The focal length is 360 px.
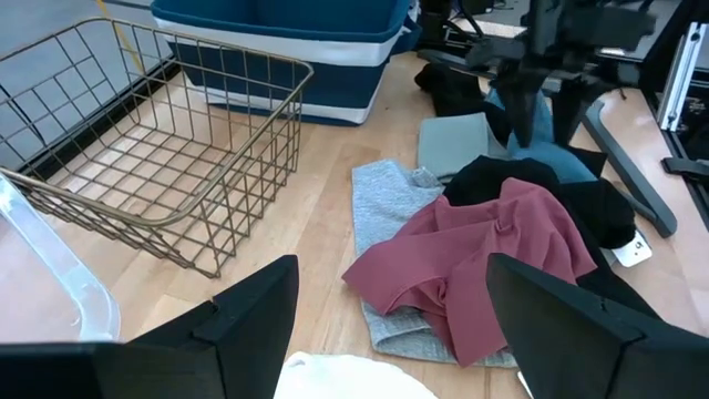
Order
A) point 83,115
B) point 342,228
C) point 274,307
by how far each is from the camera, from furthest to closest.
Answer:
point 83,115 → point 342,228 → point 274,307

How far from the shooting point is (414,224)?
0.339m

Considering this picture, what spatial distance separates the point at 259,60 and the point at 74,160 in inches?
9.88

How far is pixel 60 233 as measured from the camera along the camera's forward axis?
356 millimetres

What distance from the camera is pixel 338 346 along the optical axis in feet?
0.963

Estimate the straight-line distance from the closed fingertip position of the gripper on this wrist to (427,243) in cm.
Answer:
19.6

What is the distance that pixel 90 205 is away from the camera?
0.245 metres

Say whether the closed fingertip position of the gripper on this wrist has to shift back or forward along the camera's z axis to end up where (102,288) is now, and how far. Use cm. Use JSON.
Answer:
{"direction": "forward", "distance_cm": 5.0}

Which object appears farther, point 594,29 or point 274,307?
point 594,29

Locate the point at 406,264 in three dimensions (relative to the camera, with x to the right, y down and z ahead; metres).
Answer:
(0.038, 0.048, 0.281)

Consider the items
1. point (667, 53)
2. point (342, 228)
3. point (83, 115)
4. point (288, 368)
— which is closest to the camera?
point (288, 368)

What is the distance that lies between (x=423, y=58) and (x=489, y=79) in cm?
11.9

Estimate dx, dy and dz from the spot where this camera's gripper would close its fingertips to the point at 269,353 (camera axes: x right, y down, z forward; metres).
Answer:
(-0.030, 0.015, -0.028)

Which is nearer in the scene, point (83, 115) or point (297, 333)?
point (297, 333)

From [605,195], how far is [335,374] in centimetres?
28.1

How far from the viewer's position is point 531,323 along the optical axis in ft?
0.275

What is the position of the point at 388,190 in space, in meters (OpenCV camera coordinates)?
(0.034, -0.014, 0.391)

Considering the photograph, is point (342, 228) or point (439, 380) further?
point (342, 228)

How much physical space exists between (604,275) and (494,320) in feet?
0.409

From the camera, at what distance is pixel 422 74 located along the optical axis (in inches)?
20.78

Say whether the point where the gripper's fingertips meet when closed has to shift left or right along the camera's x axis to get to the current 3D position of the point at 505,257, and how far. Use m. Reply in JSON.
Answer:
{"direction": "right", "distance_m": 0.032}

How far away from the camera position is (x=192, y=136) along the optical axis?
458mm

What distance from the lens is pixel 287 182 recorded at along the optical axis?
41.5 cm

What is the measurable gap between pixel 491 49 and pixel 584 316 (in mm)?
326

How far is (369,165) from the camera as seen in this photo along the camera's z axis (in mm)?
415

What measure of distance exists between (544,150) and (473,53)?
127 mm

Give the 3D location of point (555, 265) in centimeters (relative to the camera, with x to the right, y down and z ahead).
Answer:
(13.4, 4.2, 24.0)
